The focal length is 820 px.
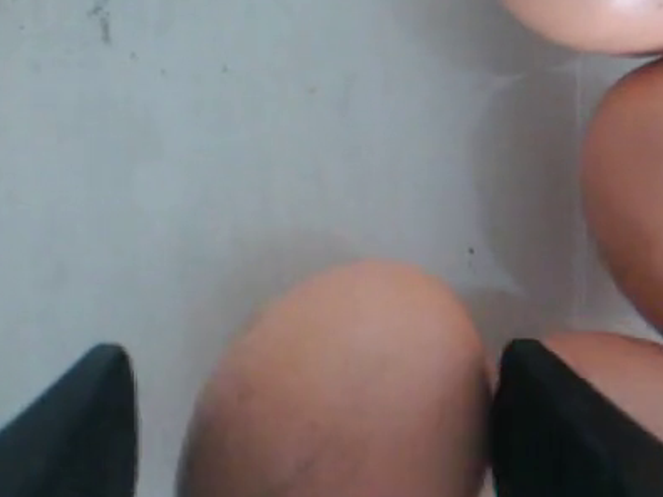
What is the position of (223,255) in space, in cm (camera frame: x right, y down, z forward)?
(-1.9, 0.1, 14.3)

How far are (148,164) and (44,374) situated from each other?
0.124ft

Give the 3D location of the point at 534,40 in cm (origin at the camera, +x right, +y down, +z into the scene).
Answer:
(3.9, -4.0, 15.8)

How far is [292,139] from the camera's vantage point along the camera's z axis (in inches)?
5.72

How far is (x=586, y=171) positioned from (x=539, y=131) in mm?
26

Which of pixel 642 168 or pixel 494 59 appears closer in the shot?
pixel 642 168

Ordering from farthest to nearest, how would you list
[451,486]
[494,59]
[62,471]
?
[494,59], [451,486], [62,471]

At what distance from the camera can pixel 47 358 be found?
137 millimetres

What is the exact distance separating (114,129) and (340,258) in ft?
0.150

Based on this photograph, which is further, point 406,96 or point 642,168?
point 406,96

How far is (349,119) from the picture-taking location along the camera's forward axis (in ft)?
0.486

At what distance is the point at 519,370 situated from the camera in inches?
4.44

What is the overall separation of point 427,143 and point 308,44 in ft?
0.095

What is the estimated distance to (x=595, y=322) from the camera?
16.7 cm

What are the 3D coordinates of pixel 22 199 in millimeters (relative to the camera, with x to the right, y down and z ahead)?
(-50, -8, 133)

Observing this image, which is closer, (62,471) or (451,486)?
(62,471)

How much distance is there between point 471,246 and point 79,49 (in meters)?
0.079

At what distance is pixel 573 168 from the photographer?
6.38 inches

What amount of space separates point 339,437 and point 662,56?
0.271ft

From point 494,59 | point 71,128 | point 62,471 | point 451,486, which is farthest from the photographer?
point 494,59

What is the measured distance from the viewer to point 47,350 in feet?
0.448

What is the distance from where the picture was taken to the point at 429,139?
153 millimetres

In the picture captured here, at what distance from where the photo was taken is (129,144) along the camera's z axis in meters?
0.137
